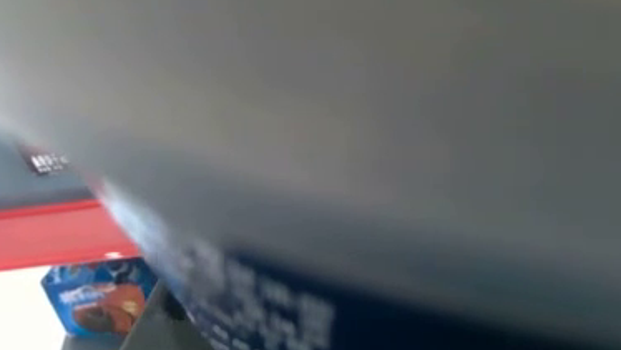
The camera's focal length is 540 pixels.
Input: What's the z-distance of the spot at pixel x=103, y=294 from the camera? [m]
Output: 0.604
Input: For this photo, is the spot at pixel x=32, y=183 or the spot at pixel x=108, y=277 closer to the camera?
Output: spot at pixel x=32, y=183
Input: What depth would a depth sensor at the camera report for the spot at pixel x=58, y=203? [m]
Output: 0.325
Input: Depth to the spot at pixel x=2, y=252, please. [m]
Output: 0.334
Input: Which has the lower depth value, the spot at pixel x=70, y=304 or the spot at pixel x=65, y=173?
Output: spot at pixel x=65, y=173
